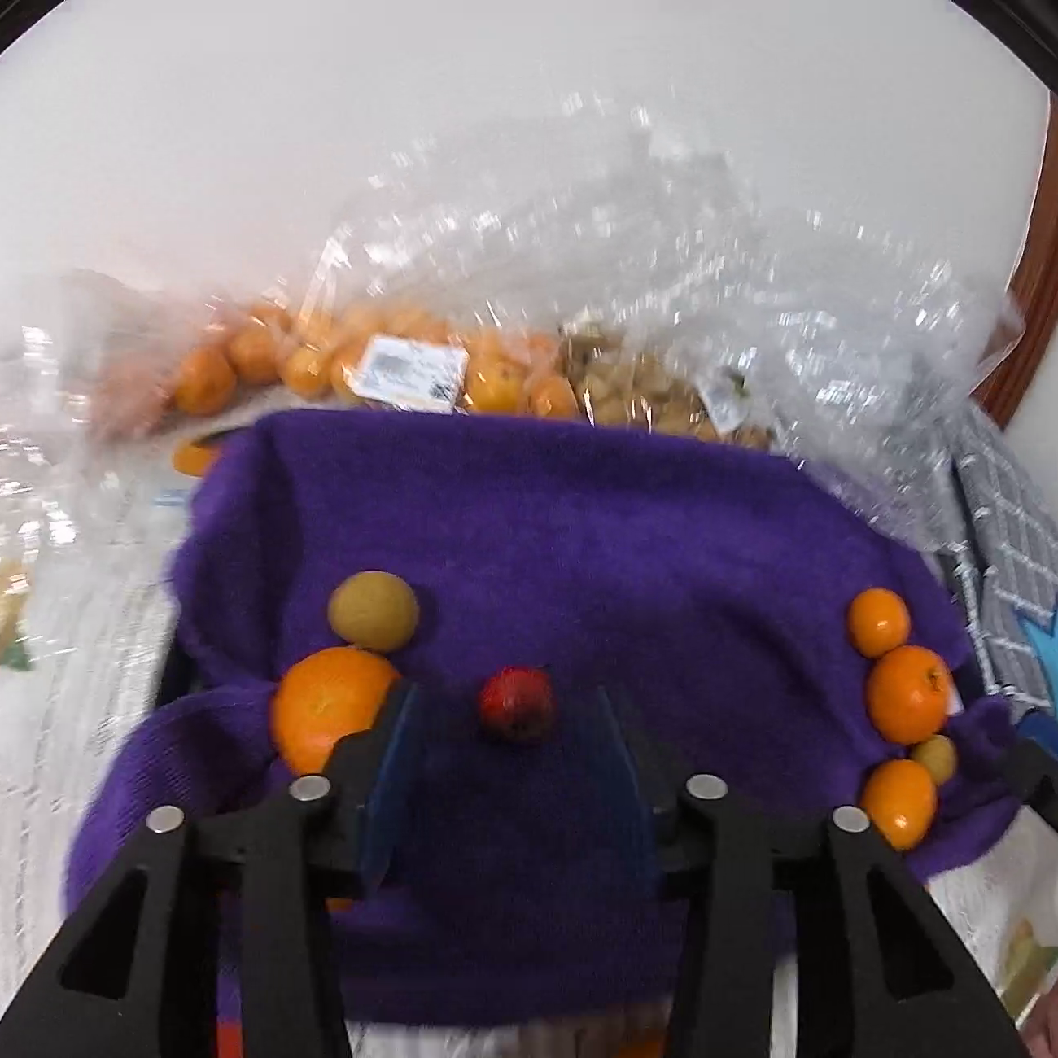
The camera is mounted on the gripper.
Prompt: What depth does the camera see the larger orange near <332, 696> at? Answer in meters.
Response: 0.120m

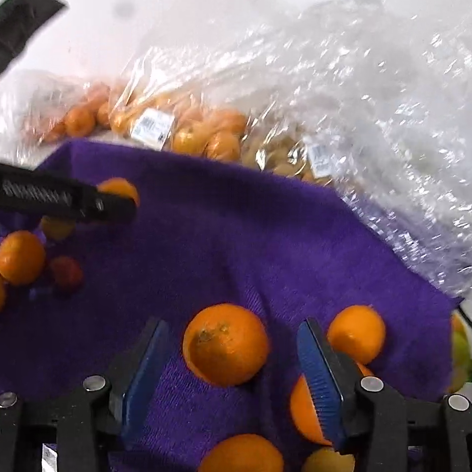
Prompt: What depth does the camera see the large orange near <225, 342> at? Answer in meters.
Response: 0.134m

